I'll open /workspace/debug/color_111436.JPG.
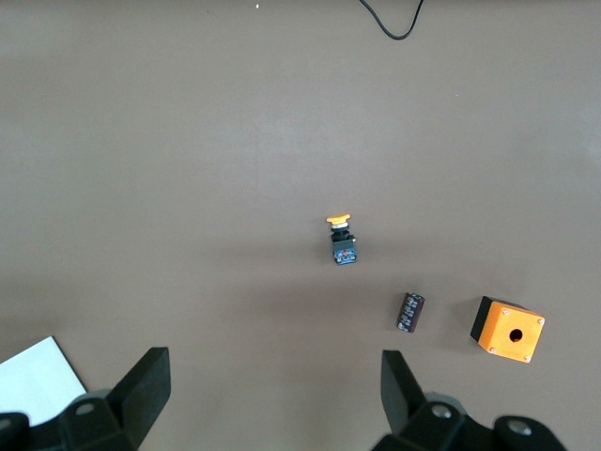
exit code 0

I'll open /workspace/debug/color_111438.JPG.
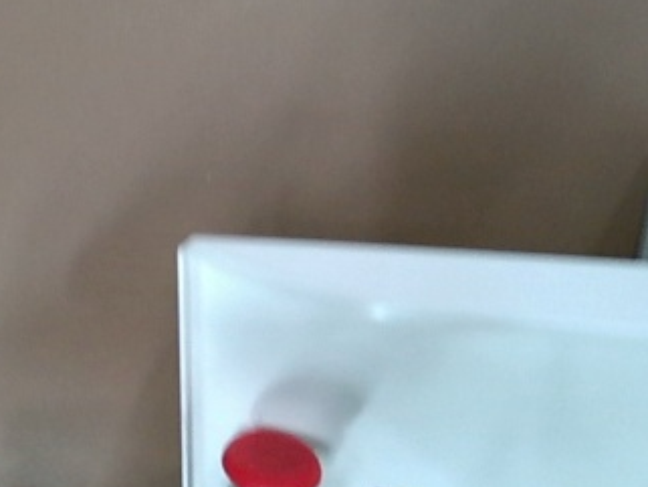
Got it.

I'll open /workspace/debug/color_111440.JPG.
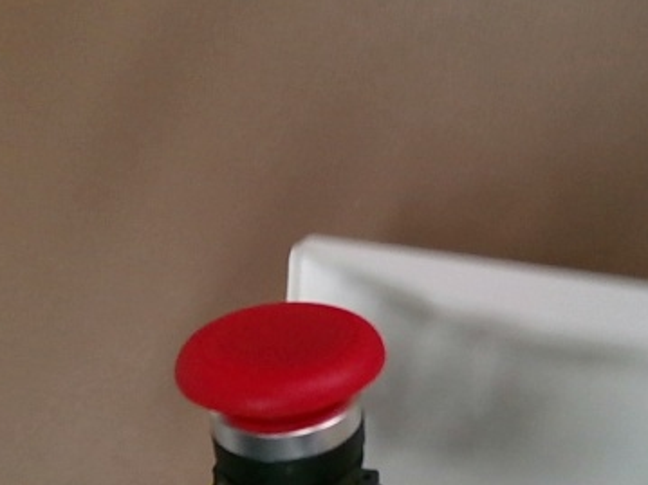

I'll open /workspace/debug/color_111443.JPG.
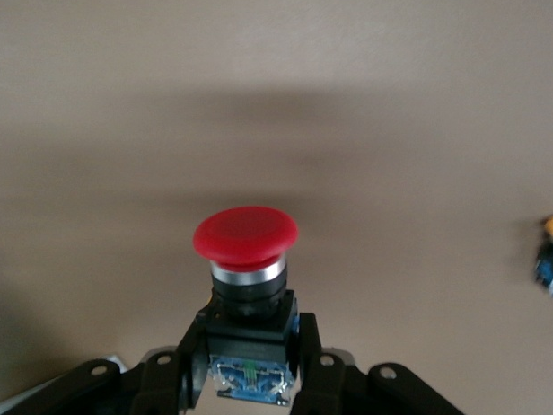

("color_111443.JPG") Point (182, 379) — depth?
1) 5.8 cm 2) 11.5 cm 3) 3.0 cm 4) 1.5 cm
2)
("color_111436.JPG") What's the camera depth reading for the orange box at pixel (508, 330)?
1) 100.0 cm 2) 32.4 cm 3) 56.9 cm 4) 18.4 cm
3)
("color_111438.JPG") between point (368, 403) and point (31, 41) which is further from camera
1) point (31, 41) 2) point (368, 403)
1)
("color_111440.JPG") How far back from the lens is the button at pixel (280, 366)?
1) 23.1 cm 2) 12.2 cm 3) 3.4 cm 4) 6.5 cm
2)
